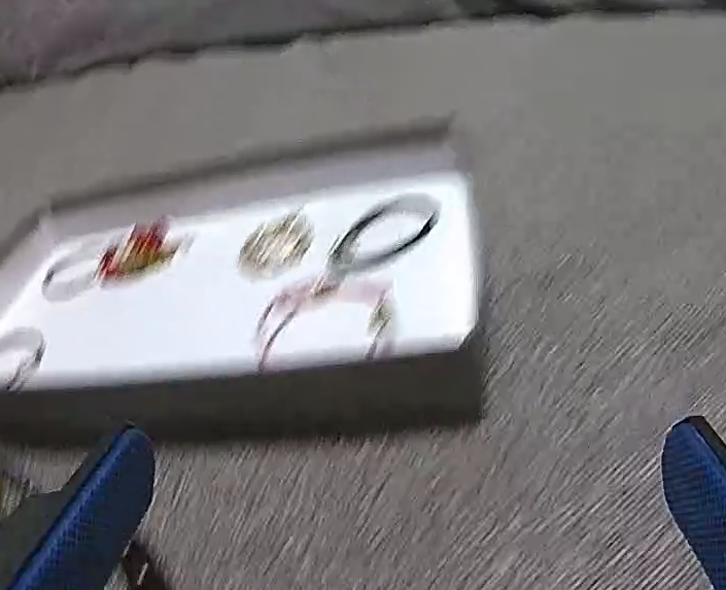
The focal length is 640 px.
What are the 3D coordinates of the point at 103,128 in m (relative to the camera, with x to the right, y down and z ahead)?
(-0.275, -0.171, 0.613)

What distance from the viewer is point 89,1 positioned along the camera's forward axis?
0.871 m

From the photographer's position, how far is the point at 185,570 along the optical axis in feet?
0.614

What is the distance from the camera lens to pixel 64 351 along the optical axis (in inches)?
12.21

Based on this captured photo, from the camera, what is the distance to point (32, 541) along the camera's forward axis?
7.5 cm

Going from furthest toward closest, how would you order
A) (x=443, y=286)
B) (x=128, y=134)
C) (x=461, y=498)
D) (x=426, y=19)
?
(x=426, y=19), (x=128, y=134), (x=443, y=286), (x=461, y=498)

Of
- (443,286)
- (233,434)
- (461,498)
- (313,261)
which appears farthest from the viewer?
(313,261)

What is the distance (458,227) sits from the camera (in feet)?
1.043

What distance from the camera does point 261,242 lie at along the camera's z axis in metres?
0.353

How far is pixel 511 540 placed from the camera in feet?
0.566

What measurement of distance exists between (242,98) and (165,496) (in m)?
0.462

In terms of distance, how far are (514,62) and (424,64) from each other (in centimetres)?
8.8

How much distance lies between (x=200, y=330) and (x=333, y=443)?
0.107m

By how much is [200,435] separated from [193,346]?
0.065 m

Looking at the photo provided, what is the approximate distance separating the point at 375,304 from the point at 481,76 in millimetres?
312

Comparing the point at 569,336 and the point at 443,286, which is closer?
the point at 569,336

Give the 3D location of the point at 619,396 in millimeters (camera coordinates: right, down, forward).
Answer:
(90, 37, 209)

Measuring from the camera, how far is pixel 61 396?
232 mm

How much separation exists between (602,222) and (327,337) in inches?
5.80

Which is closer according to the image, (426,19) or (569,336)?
(569,336)

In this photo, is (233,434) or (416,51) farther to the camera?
(416,51)

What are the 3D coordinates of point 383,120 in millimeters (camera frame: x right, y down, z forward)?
(15, -132, 471)

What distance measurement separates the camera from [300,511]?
0.201 meters
